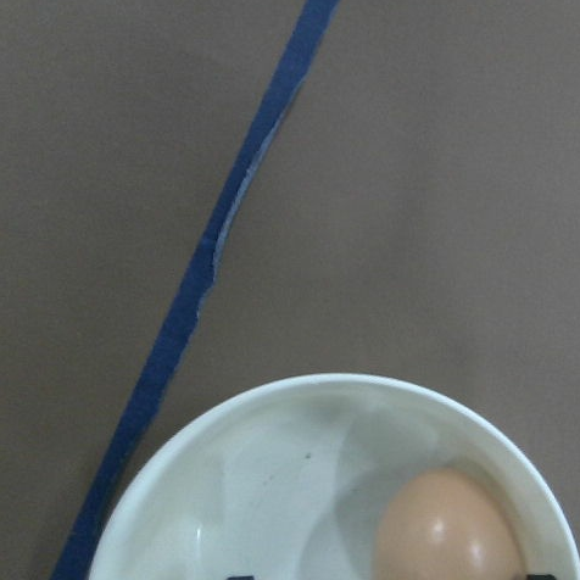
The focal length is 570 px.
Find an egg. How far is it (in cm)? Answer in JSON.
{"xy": [442, 530], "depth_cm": 16.3}
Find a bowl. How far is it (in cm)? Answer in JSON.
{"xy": [272, 488], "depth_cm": 18.2}
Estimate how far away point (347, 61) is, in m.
0.190
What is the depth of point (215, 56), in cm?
18.8
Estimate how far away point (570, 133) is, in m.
0.193
